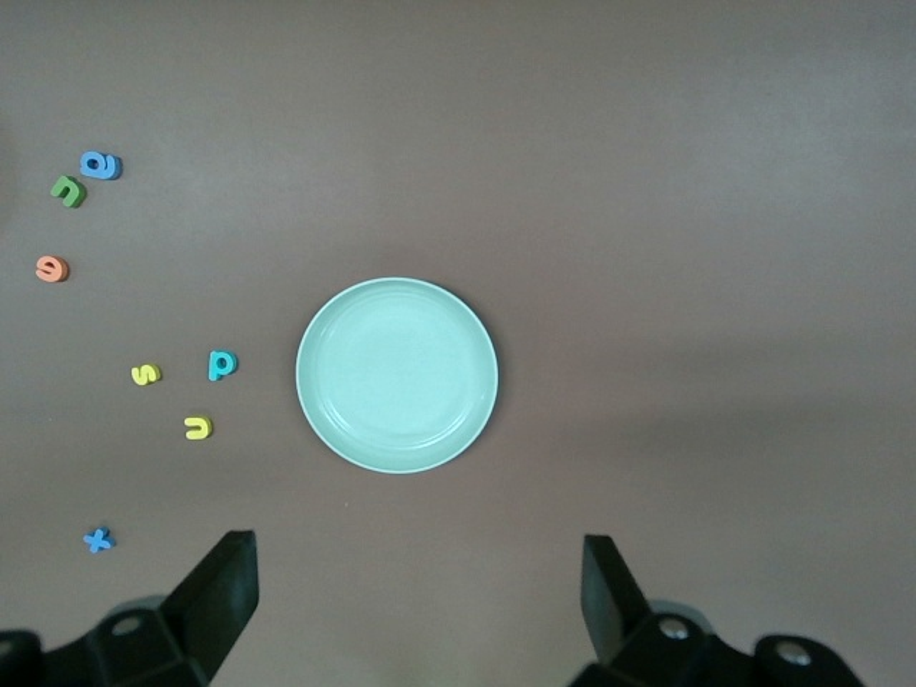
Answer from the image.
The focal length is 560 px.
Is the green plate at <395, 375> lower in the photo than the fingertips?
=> no
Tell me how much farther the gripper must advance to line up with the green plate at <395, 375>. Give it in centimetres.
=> 40.3 centimetres
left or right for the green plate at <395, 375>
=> left
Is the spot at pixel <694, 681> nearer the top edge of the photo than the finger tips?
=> no
